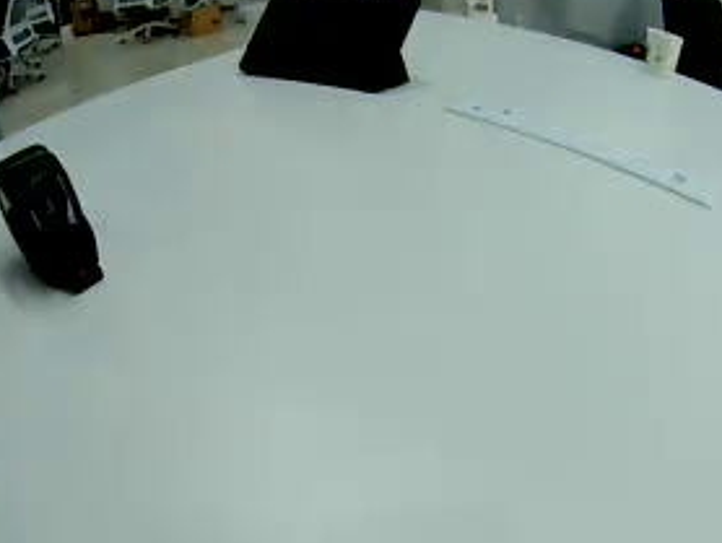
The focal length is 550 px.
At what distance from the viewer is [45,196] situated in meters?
0.319

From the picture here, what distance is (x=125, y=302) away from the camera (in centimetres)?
32.2

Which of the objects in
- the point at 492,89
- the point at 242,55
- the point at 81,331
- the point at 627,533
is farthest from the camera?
the point at 242,55

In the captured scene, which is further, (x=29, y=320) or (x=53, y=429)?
(x=29, y=320)

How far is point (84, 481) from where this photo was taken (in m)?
0.218

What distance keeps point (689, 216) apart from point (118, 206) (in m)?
0.490

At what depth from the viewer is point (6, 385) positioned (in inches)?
10.41

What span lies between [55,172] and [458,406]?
29.3cm

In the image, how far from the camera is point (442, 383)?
274 mm

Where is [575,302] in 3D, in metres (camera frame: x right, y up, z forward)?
(0.134, -0.017, 0.327)

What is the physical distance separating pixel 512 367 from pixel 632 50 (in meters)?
1.267

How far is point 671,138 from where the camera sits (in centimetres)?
58.0

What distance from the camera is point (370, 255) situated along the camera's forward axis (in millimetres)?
362

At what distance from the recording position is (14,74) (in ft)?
10.592

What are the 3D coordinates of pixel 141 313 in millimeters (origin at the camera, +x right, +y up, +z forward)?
(-132, -24, 314)

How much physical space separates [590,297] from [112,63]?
3.750 meters

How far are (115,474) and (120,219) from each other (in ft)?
0.780

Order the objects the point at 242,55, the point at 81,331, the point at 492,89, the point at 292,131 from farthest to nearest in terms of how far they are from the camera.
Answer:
the point at 242,55, the point at 492,89, the point at 292,131, the point at 81,331

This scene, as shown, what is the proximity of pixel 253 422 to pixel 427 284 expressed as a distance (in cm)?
14.1

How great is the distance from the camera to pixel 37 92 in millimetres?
3005

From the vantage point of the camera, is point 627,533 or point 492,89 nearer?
point 627,533

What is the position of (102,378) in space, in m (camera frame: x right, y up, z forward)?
(-0.140, -0.056, 0.271)

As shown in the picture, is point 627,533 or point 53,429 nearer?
point 627,533
